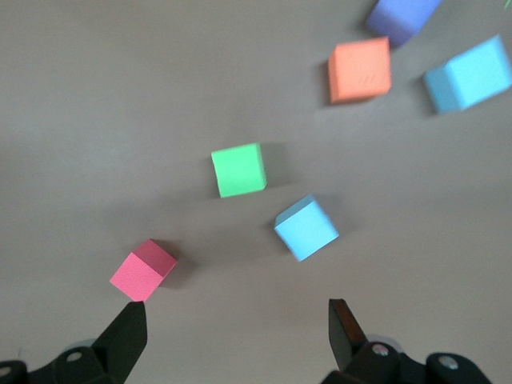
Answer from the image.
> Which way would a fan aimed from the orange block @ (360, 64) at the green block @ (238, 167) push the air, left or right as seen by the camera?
left
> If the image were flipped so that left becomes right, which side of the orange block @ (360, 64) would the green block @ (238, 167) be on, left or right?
right
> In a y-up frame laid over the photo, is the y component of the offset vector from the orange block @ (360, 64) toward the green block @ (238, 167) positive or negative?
negative
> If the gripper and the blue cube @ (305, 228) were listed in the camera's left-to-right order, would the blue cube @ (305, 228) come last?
yes
